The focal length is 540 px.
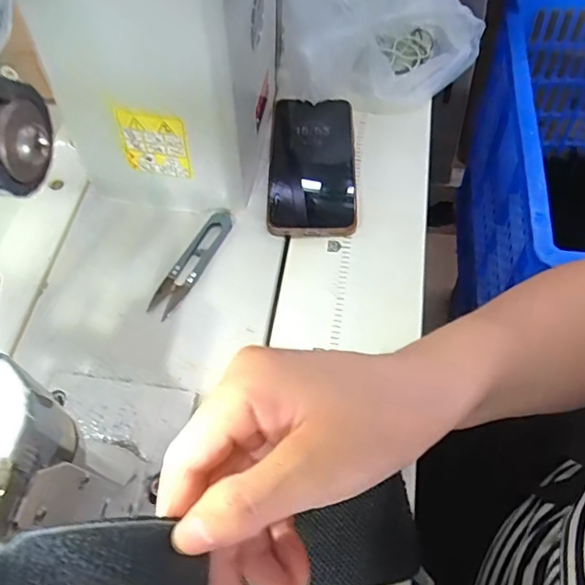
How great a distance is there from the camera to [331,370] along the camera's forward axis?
20.7cm

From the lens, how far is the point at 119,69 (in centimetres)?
34.3

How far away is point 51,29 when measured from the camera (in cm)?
32.2

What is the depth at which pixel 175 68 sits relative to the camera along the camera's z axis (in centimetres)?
34.3

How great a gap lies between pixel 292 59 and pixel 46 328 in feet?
0.995

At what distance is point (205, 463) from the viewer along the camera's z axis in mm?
197

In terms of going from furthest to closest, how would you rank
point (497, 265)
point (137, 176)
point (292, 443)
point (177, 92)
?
1. point (497, 265)
2. point (137, 176)
3. point (177, 92)
4. point (292, 443)

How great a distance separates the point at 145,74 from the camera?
0.347 metres

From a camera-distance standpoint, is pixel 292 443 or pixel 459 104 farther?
pixel 459 104

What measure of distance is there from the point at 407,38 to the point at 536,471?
1.427 ft

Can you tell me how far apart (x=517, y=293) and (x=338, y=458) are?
0.177 metres

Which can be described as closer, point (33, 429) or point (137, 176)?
point (33, 429)

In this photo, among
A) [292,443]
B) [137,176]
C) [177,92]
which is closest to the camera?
[292,443]

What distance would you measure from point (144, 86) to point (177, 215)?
0.129m

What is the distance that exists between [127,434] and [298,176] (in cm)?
25.9

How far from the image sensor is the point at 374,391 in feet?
0.663

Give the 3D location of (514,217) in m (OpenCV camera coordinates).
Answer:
(0.264, -0.089, 0.627)

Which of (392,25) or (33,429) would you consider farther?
(392,25)

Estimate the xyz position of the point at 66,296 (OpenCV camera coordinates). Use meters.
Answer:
(-0.172, 0.003, 0.418)

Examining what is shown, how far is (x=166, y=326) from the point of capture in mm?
409

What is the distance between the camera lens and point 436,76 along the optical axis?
1.749 feet

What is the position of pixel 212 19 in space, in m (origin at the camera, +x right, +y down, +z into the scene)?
(-0.047, -0.160, 0.319)
